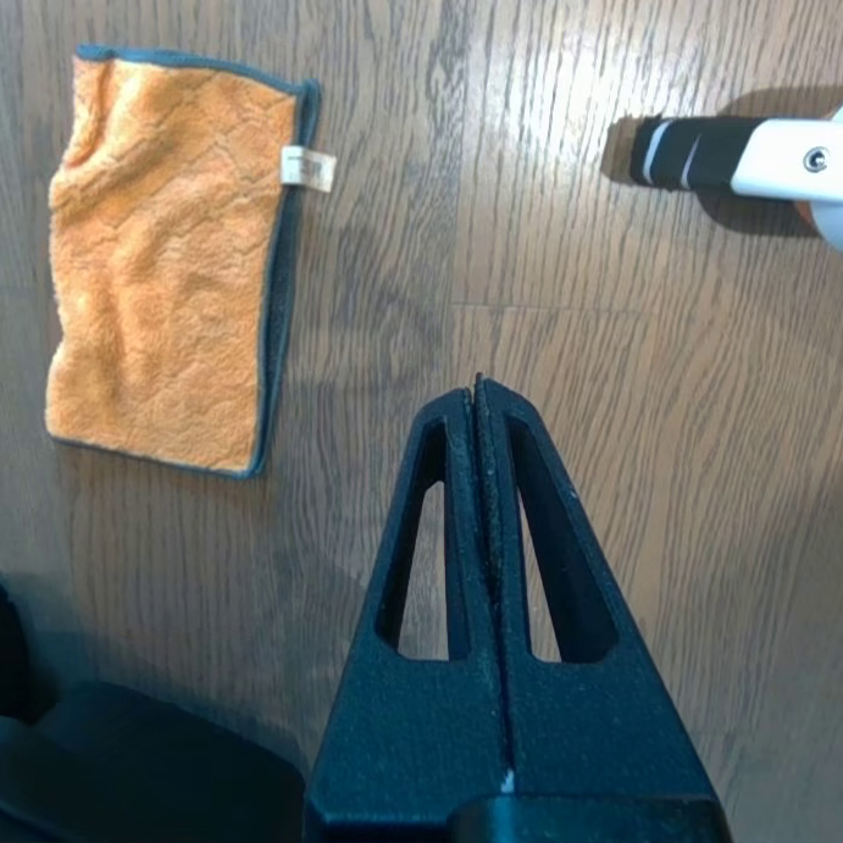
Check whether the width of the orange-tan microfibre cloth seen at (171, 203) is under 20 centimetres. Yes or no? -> Yes.
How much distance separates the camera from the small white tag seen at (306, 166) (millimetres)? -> I'd estimate 436 millimetres.
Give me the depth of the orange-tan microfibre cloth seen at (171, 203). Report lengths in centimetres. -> The depth is 44.4 centimetres.
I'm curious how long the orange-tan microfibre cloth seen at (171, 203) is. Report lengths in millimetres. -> It's about 235 millimetres long.
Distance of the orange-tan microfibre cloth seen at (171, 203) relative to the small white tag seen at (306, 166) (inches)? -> My estimate is 3.1 inches.
